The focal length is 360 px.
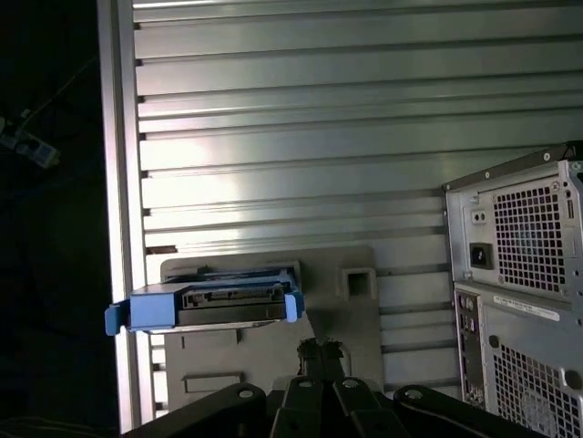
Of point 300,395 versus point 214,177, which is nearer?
point 300,395

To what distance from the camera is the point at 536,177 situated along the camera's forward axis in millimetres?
256

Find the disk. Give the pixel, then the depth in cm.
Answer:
[214, 305], 21.8 cm

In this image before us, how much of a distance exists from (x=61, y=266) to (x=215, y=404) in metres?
1.310

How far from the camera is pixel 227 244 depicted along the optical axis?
37.5 cm

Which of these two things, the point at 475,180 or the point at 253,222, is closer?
the point at 475,180

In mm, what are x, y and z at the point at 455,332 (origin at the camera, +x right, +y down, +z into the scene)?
(171, 114, 375)

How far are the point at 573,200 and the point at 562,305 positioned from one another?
0.070 metres

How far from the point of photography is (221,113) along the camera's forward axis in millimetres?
380

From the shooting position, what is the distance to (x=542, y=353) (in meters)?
0.244

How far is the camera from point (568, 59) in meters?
0.389

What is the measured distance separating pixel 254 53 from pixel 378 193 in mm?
200

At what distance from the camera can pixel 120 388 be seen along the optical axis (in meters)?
0.366

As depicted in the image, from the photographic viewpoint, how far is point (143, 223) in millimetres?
376

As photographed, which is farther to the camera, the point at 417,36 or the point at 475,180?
the point at 417,36

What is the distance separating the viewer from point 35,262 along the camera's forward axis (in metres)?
1.175

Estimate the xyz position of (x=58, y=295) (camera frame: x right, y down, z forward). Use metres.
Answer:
(-0.767, 0.236, 1.176)

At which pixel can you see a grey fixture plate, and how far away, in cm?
[354, 320], 36.8 cm

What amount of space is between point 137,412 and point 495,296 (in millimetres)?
360
